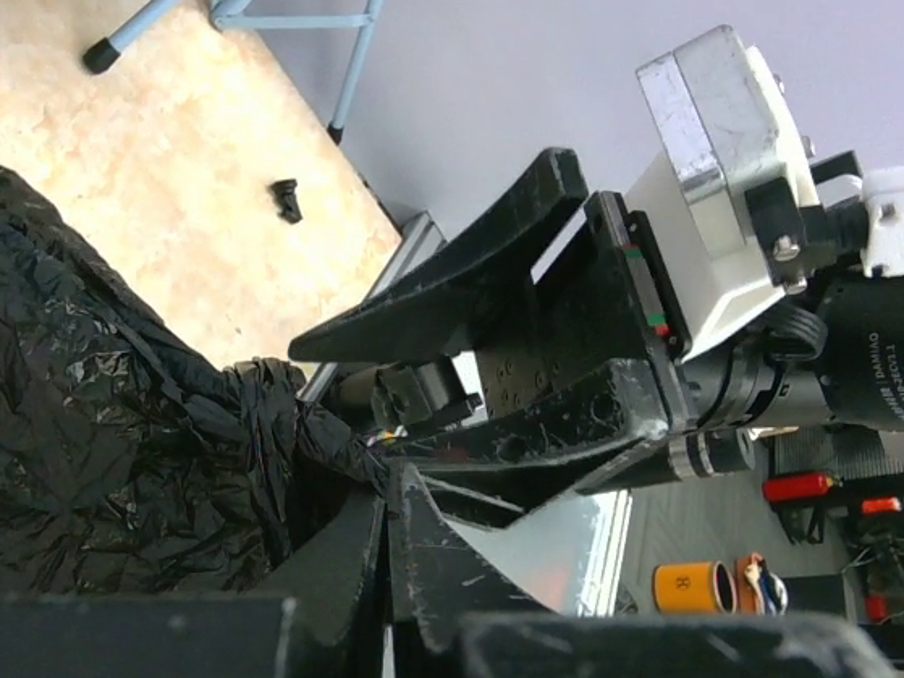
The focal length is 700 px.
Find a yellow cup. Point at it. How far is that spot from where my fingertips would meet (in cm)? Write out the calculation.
Where the fingertips would meet: pixel (390, 479), depth ~ 14.9 cm
Yellow cup: pixel (686, 584), depth ~ 310.2 cm
Forward = object depth - fingertip depth = 310.2 - 14.9 = 295.3 cm
Right of the fingertips ~ 132.2 cm
Down from the fingertips ~ 85.6 cm
Distance = sqrt(forward**2 + right**2 + down**2) = sqrt(295.3**2 + 132.2**2 + 85.6**2) = 334.7 cm
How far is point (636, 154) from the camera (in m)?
0.75
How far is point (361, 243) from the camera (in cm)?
77.8
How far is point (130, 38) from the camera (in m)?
0.56
